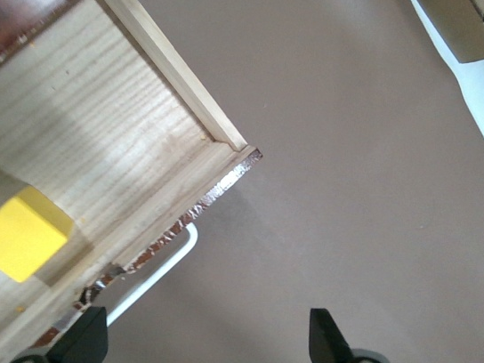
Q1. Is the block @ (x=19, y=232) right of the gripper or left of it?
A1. left

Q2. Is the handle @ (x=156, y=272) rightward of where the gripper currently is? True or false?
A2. False

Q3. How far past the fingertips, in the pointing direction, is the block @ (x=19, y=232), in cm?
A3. 8.7

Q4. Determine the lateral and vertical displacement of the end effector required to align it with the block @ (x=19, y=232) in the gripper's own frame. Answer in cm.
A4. left: 14.3, up: 2.8

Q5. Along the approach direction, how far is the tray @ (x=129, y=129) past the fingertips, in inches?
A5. 6.0

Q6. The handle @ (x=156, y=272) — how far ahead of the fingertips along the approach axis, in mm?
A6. 143

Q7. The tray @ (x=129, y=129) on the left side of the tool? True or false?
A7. True

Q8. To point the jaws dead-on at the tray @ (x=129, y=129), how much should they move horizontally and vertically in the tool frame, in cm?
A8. left: 7.9, up: 10.9

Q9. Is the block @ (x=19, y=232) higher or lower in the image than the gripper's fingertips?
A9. Higher

